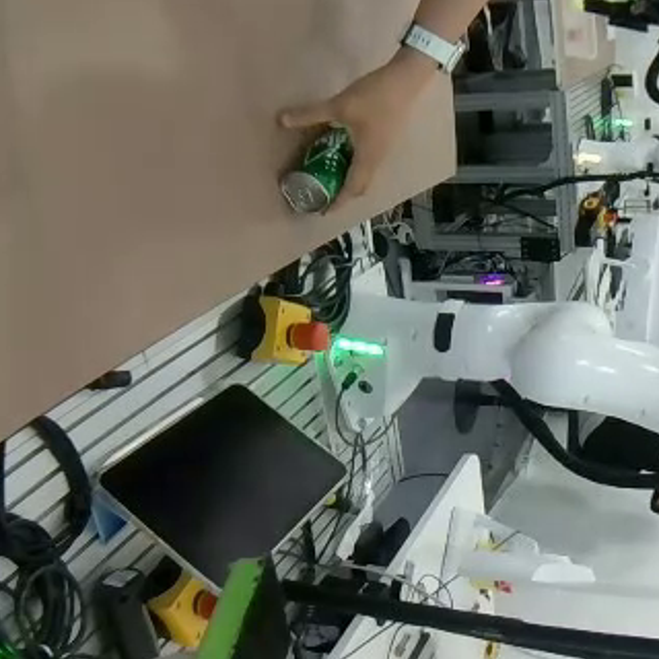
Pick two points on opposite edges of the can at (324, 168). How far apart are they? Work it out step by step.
Physical size ≈ 9.2 cm
Opposite edges: (292, 208), (348, 140)
Apparent size = √((348 - 292)² + (208 - 140)²) = 88 px
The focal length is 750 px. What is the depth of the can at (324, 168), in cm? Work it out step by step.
Distance from the camera = focal length · physical size / apparent size = 750 · 9.2 / 88 = 78.4 cm
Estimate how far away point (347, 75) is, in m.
0.819
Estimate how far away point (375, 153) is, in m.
0.747
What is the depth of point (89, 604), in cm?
68.5
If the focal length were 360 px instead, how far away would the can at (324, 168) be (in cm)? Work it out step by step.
Distance from the camera = focal length · physical size / apparent size = 360 · 9.2 / 88 = 37.6 cm
